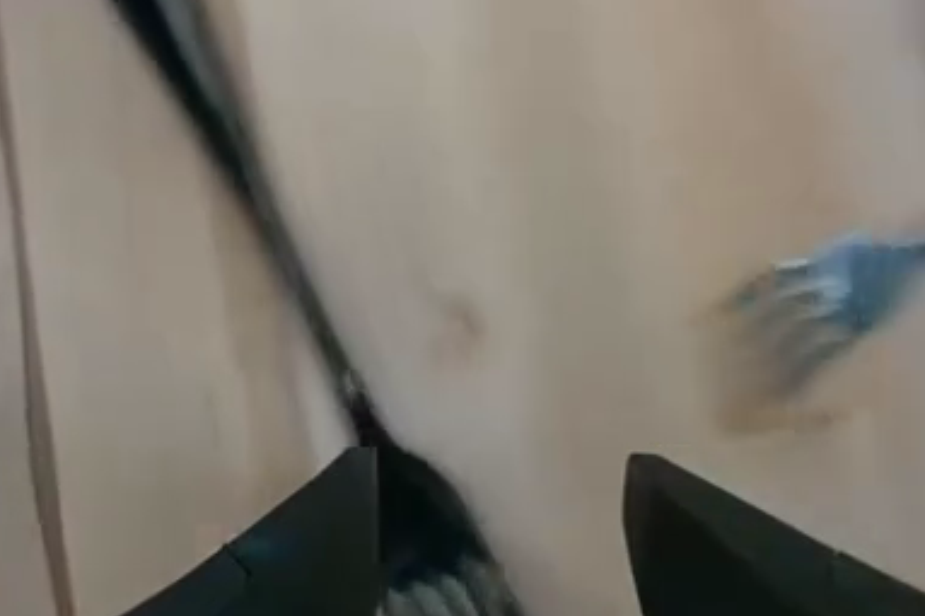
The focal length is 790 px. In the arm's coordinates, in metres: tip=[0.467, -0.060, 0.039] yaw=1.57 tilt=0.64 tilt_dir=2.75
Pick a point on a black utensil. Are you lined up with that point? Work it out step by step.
Black utensil: pixel (452, 605)
Spot straight below the gripper: (430, 497)
Gap right in the picture ≈ 0.005 m
Gap up in the picture ≈ -0.020 m
Picture right, in the arm's axes = (cos(yaw), sin(yaw)) = (cos(1.57), sin(1.57)) = (0.001, 1.000)
Picture up, in the arm's axes = (-sin(yaw), cos(yaw)) = (-1.000, 0.001)
Move = gap right × picture right + gap up × picture up = 0.005 × (0.001, 1.000) + (-0.020) × (-1.000, 0.001) = (0.020, 0.005) m
New position = tip + move = (0.467, -0.060) + (0.020, 0.005) = (0.487, -0.055) m
Length of the move = √(0.020² + 0.005²) = 0.021 m
Lined up (within 0.02 m)? 0.021 ≥ 0.02, so no
